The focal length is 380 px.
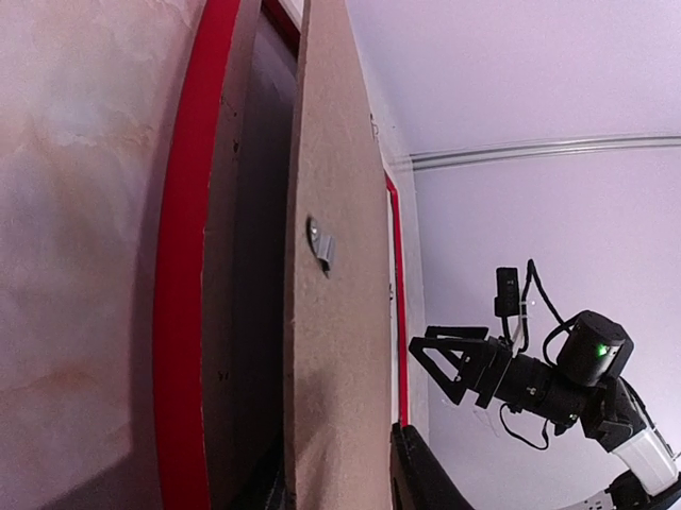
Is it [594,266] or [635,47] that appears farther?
[594,266]

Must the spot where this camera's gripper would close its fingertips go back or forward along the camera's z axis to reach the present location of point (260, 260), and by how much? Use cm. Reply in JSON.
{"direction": "forward", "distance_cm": 5.3}

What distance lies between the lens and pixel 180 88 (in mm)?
122

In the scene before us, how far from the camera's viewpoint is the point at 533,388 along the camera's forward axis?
34.7cm

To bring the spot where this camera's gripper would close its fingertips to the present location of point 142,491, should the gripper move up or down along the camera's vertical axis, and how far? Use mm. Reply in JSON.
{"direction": "down", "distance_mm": 19}

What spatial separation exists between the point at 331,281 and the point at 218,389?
4.7 centimetres

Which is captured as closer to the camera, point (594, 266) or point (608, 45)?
point (608, 45)

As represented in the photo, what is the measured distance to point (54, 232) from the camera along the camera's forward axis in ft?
0.244

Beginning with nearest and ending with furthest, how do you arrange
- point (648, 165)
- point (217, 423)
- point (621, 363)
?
point (217, 423) < point (621, 363) < point (648, 165)

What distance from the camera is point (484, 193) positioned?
0.805 m

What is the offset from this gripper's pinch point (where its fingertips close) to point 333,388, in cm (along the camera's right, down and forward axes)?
(-0.4, -1.1, 1.5)

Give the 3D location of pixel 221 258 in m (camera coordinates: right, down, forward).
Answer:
(-0.036, 0.001, 0.110)

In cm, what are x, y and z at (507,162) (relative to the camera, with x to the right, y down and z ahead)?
(38.4, -21.8, 79.7)

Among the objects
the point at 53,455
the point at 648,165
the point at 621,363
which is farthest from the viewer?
the point at 648,165

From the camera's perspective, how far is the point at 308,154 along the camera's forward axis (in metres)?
0.097

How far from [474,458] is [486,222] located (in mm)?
523

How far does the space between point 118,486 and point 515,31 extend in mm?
578

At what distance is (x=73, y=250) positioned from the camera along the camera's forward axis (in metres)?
0.080

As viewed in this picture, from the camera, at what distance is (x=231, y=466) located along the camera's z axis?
9.9 centimetres

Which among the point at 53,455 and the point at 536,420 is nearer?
the point at 53,455

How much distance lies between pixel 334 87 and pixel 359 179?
54 mm

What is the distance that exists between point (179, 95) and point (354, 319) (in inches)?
4.40

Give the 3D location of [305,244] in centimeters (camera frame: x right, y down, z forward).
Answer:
(-0.9, -0.3, 9.1)

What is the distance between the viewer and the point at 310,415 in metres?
0.085

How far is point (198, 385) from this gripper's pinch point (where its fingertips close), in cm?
4.3

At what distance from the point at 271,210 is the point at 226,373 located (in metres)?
0.079

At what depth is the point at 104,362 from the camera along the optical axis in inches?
3.34
